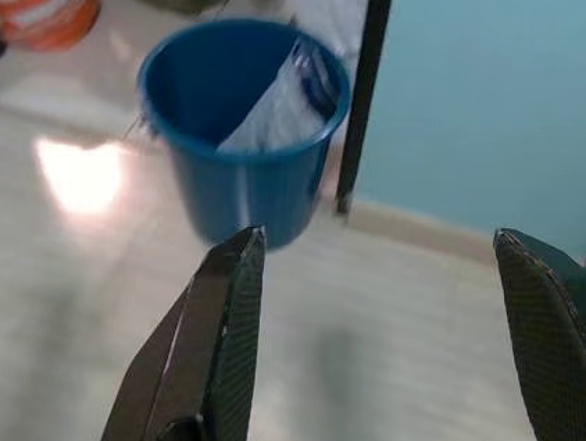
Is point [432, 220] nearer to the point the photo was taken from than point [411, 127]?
no
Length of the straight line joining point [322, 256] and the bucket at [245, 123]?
26 cm
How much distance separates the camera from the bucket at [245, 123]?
97 cm
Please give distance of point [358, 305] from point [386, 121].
30 cm
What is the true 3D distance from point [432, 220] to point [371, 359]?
24 cm
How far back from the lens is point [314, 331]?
88 cm
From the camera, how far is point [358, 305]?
91 cm
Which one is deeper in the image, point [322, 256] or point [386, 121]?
point [322, 256]
